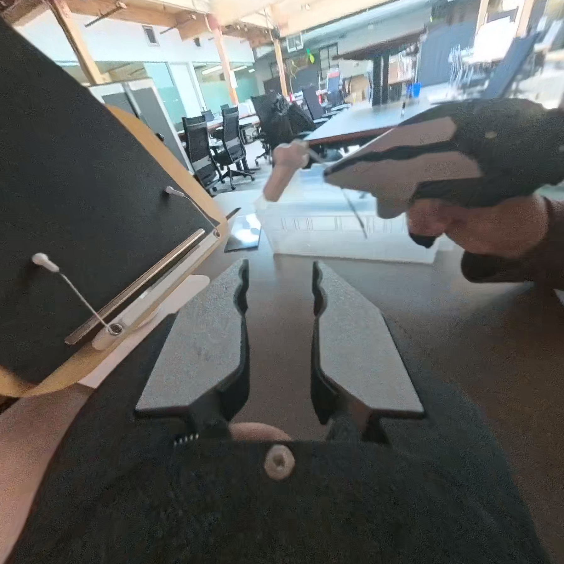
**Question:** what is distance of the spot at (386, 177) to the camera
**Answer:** roughly 17.8 cm

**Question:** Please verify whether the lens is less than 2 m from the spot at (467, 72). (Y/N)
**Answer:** N

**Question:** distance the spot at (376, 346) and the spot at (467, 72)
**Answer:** roughly 650.2 cm

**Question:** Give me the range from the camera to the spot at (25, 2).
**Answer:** roughly 411.5 cm

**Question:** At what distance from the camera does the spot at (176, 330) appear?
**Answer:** roughly 8.6 cm

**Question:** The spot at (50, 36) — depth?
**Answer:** roughly 458.0 cm

